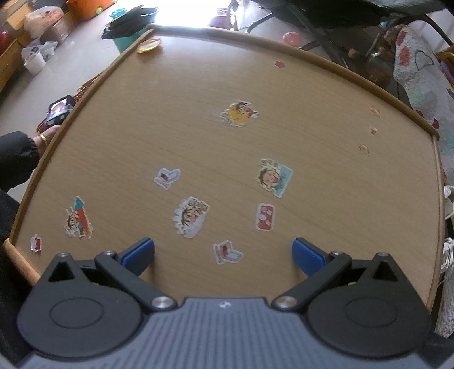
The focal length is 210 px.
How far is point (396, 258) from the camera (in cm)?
14.3
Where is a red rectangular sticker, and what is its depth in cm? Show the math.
Location: (265, 217)
Opposite edges: (263, 230), (266, 203)
Apparent size = √((266 − 263)² + (230 − 203)²) = 27 px
Real size ≈ 2.1 cm
Depth = focal length × real size / apparent size = 210 × 2.1 / 27 = 16.3 cm
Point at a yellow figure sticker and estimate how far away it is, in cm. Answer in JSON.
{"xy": [240, 113], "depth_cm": 18.8}
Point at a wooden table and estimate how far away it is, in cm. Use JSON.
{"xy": [199, 85], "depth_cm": 20.1}
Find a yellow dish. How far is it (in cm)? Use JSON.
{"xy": [149, 45], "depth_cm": 22.6}
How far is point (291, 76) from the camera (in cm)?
20.8
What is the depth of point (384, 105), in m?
0.203
